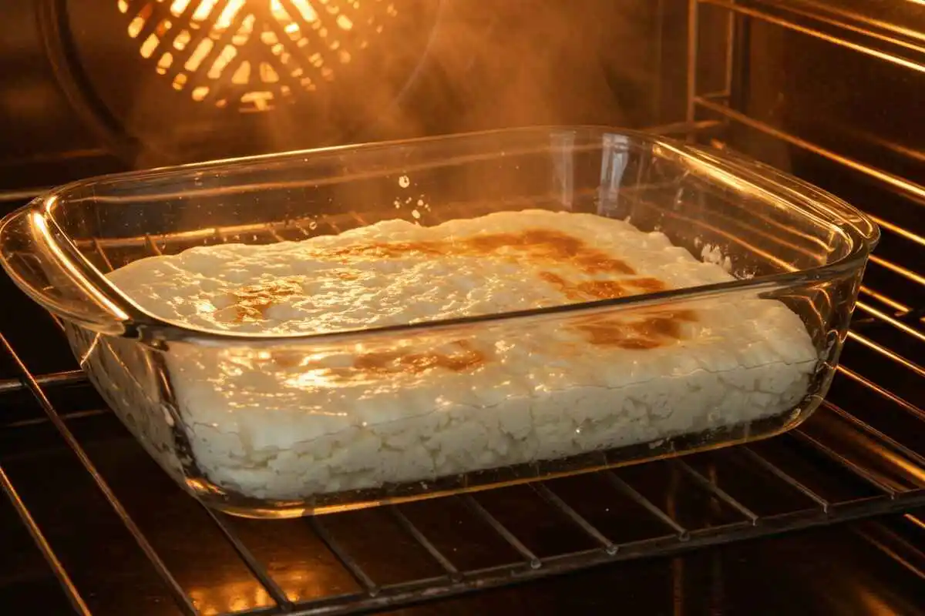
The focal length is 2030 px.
Question: Range to the white cottage cheese? Measure in centimetres. A rough figure will do. Digits only.
Answer: 78

